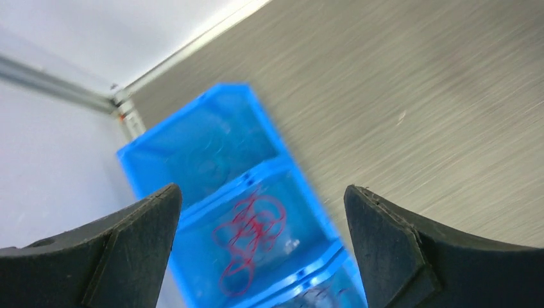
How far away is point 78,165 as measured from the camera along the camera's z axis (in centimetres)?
46.4

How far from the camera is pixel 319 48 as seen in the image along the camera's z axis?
0.514 m

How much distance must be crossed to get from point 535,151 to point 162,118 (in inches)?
25.74

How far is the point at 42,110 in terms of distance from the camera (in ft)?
1.496

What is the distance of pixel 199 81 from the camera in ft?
1.827

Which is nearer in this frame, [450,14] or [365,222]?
[365,222]

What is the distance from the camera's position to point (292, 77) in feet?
1.702

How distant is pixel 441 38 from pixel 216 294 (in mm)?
581

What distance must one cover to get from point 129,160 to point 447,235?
46.9cm

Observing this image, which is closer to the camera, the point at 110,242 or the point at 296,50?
the point at 110,242

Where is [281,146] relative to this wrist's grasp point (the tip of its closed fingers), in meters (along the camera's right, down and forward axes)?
(0.020, -0.031, 0.305)

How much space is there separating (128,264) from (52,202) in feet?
1.301

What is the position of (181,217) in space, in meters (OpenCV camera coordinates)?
(-0.135, 0.094, 0.415)

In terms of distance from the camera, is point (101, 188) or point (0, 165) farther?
point (101, 188)

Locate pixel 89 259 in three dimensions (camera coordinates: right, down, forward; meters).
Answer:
(-0.046, 0.027, 0.070)

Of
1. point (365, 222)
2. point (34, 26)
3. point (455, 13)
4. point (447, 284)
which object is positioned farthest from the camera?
point (455, 13)

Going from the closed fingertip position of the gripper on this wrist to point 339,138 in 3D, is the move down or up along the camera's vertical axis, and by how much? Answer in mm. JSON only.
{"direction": "up", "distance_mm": 46}

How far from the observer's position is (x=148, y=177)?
473 mm

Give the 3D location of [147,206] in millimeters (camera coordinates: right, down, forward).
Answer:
(-47, 20, 105)

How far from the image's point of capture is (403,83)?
0.479 meters

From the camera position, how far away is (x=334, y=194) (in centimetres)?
48.3

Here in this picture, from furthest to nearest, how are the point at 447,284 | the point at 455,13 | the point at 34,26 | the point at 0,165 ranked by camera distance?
the point at 455,13, the point at 34,26, the point at 0,165, the point at 447,284

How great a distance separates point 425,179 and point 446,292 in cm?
44.3

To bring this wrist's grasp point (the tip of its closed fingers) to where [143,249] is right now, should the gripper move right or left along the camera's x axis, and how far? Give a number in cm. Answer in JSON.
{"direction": "left", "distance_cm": 4.4}

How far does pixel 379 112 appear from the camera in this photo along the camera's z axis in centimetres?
48.2

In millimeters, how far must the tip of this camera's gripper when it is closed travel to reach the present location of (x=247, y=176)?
255

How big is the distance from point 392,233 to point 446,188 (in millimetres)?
433
